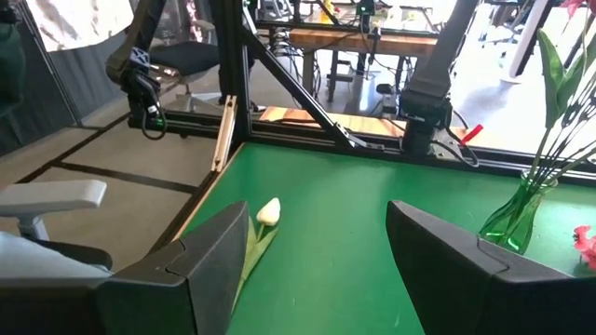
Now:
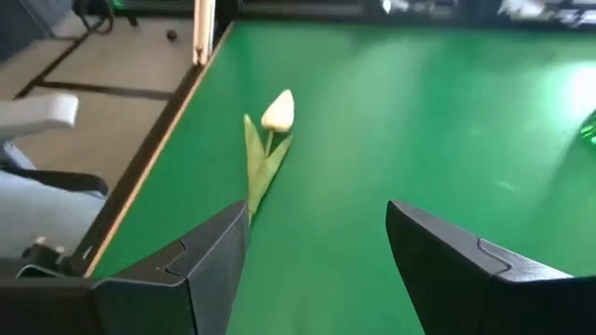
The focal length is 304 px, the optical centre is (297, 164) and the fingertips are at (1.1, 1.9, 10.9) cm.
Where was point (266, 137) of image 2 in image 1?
[259, 228]
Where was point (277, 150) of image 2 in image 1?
[266, 238]
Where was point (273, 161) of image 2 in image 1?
[262, 245]
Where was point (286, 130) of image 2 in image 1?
[273, 224]
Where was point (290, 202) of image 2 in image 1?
[271, 275]
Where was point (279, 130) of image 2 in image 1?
[268, 224]
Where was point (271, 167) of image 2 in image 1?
[260, 250]
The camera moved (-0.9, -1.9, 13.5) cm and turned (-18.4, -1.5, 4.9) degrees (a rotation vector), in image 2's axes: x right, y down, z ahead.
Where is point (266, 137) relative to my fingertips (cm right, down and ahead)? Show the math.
Same point in image 1: (259, 228)
Lens distortion: small
Without the rotation = (259, 228) rotated by (18.4, 1.5, -4.9) degrees = (269, 132)
Shift in y = 132 − 137 = -5 px, too small to triangulate
Depth ≈ 30.8 cm
Right of the camera = (x − centre x) × depth / focal length = (266 − 297) × 30.8 / 304 = -3.1 cm
Down from the camera = (y − centre y) × depth / focal length = (137 − 164) × 30.8 / 304 = -2.7 cm
Offset = (right, down, depth) − fingertips = (-3.1, -2.7, 30.8) − (1.1, 1.9, 10.9) = (-4.2, -4.6, 19.9) cm
Between the fingers? no
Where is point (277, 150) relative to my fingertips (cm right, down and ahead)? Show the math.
Same point in image 1: (266, 238)
Lens distortion: small
Without the rotation = (266, 238) rotated by (18.4, 1.5, -4.9) degrees = (277, 141)
Shift in y = 141 − 150 = -9 px, too small to triangulate
Depth ≈ 29.6 cm
Right of the camera = (x − centre x) × depth / focal length = (277 − 297) × 29.6 / 304 = -1.9 cm
Down from the camera = (y − centre y) × depth / focal length = (150 − 164) × 29.6 / 304 = -1.4 cm
Offset = (right, down, depth) − fingertips = (-1.9, -1.4, 29.6) − (1.1, 1.9, 10.9) = (-3.0, -3.3, 18.7) cm
Between the fingers? no
